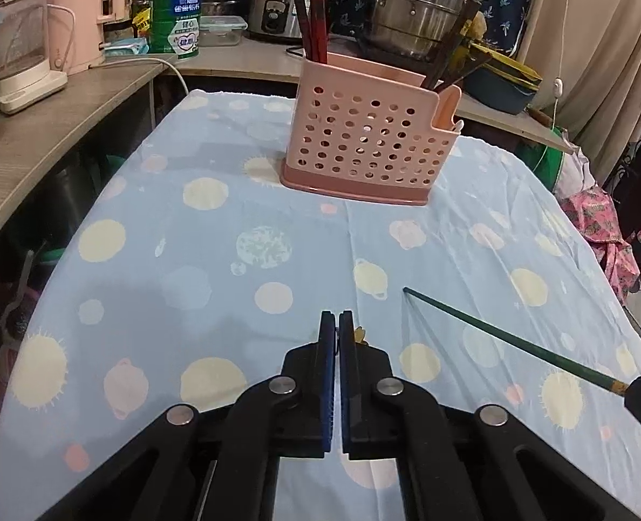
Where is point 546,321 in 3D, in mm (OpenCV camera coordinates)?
(241, 71, 294)

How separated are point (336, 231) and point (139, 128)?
23.63 inches

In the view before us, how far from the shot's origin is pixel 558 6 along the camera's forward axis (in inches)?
27.20

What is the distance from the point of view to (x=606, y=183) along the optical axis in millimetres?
933

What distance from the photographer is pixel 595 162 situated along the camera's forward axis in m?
1.001

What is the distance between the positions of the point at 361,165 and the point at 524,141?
82.5 centimetres

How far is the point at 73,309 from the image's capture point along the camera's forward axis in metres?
0.215

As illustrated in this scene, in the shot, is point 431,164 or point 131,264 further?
point 431,164

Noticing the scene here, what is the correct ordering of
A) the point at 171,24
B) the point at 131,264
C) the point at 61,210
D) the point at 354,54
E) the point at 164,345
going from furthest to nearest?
the point at 354,54 → the point at 171,24 → the point at 61,210 → the point at 131,264 → the point at 164,345

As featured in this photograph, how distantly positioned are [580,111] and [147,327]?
1596 millimetres

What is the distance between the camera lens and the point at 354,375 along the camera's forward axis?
0.091m

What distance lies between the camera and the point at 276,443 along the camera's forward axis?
0.229 feet

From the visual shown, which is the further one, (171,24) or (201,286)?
(171,24)

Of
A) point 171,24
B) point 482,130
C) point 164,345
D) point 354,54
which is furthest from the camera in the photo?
point 354,54

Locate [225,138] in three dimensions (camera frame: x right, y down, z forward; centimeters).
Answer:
(-12.9, -16.1, 41.1)

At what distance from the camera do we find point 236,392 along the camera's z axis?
0.209 meters

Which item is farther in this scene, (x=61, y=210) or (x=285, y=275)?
(x=61, y=210)

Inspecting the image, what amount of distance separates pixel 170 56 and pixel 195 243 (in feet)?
1.719

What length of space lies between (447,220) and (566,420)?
269 mm

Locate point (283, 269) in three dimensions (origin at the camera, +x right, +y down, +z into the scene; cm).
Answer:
(-3.3, 0.8, 28.7)

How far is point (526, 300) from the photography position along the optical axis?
0.310m

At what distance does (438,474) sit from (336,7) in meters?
1.314

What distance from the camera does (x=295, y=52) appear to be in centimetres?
74.0
